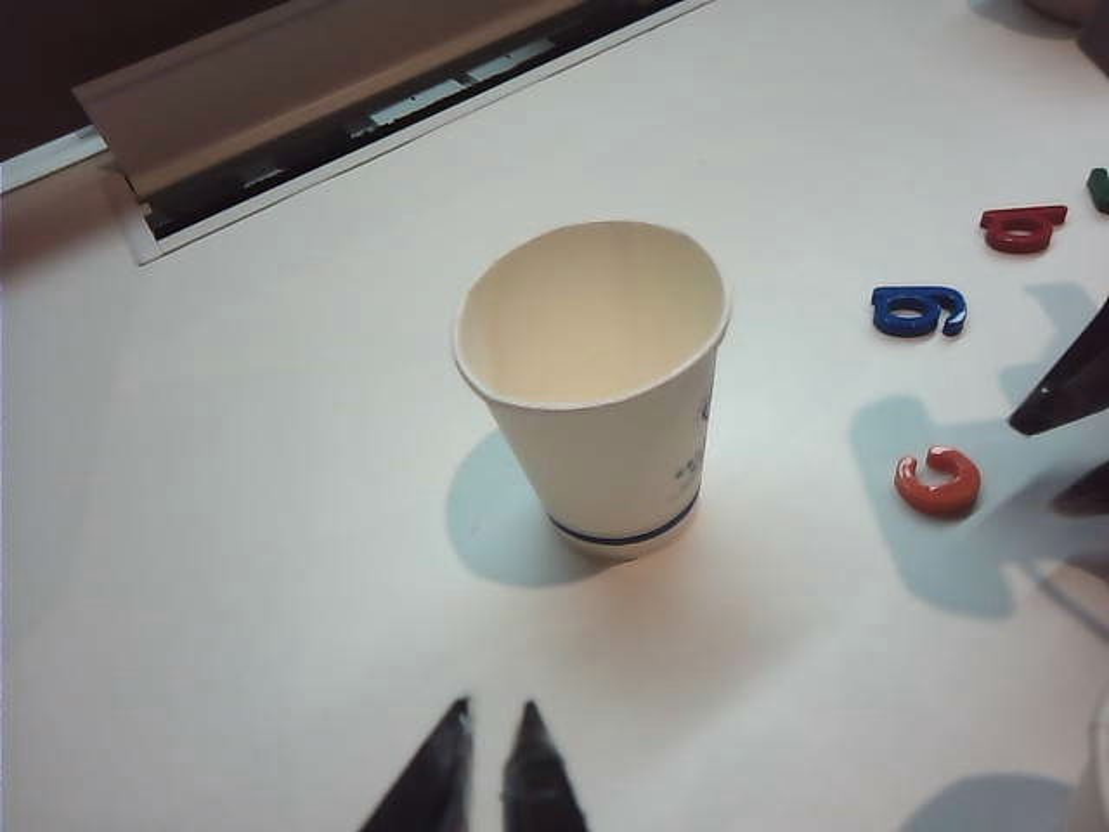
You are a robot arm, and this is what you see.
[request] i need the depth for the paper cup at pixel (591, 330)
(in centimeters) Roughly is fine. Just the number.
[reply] 24
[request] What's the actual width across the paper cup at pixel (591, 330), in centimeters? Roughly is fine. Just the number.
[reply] 7
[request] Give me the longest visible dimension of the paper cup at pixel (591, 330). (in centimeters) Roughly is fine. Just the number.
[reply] 9
